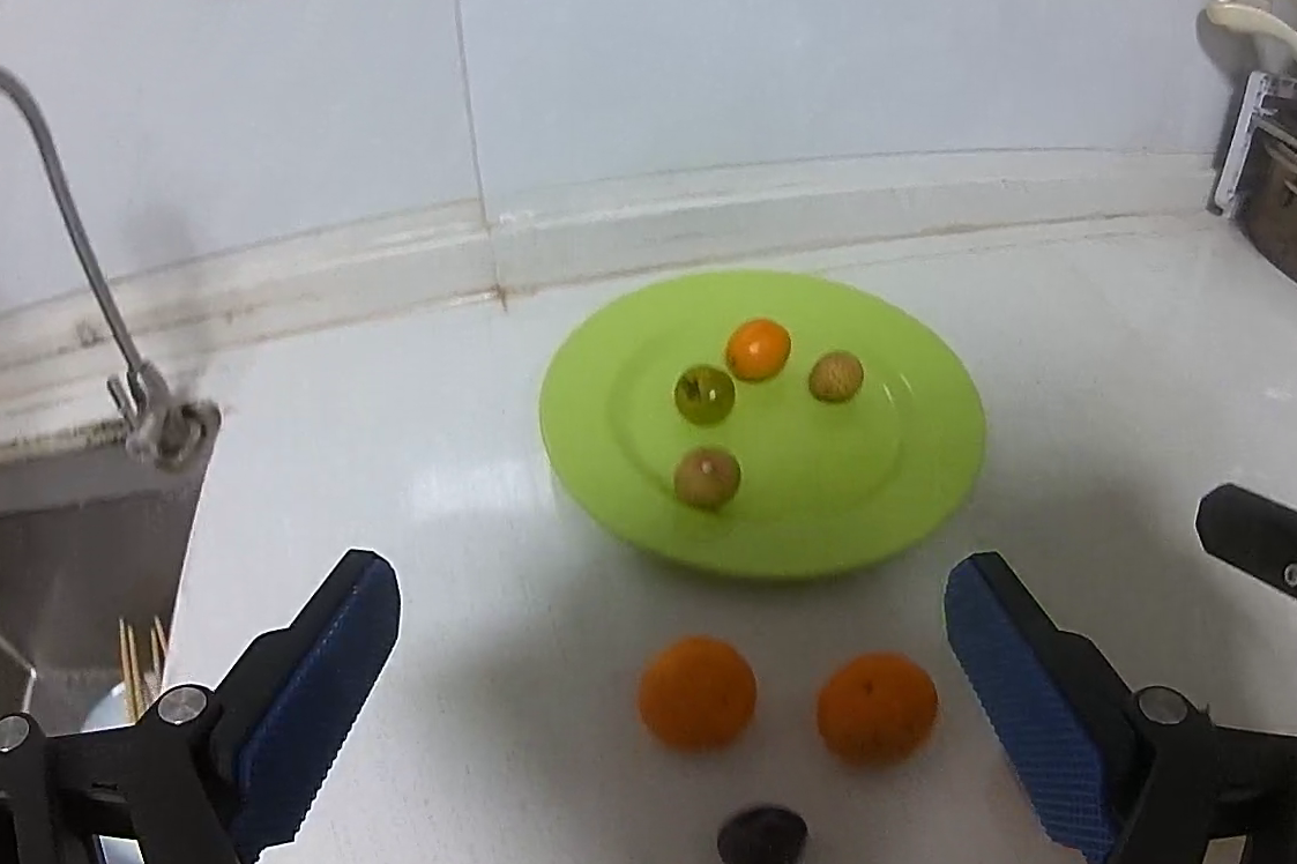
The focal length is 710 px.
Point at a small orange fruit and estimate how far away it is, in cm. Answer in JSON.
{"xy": [757, 349], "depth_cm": 35.3}
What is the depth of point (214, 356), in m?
0.39
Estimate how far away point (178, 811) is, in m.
0.05
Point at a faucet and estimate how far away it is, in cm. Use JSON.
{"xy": [73, 223], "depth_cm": 25.1}
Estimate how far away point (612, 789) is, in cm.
20.7
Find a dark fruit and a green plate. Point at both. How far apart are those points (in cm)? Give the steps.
Dark fruit: pixel (762, 843), depth ≈ 17.4 cm
Green plate: pixel (912, 503), depth ≈ 28.7 cm
Difference in the image plane ≈ 11.2 cm
Depth difference = 28.7 - 17.4 = 11.3 cm
Total distance = sqrt(difference in the image plane^2 + depth difference^2) = sqrt(11.2^2 + 11.3^2) = 15.9 cm
